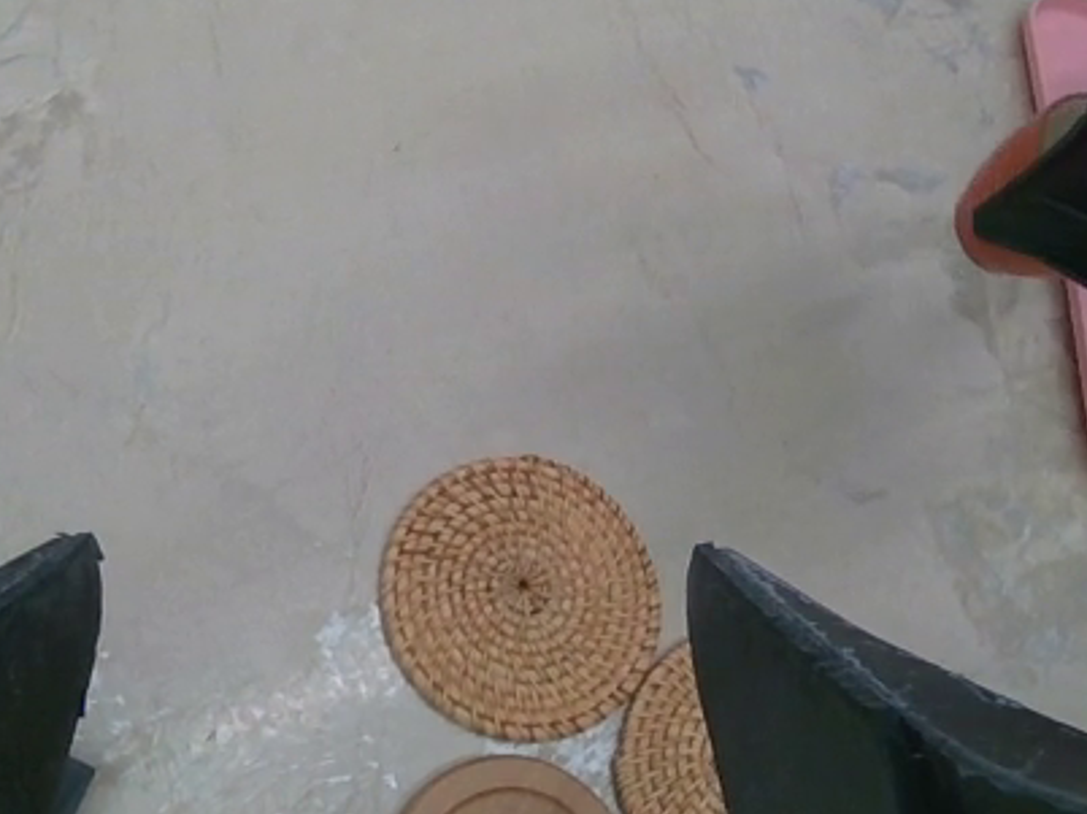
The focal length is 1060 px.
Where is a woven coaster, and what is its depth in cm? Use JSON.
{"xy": [520, 601], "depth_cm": 39.5}
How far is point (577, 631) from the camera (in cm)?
39.4
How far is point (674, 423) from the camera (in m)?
0.442
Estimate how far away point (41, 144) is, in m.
0.433
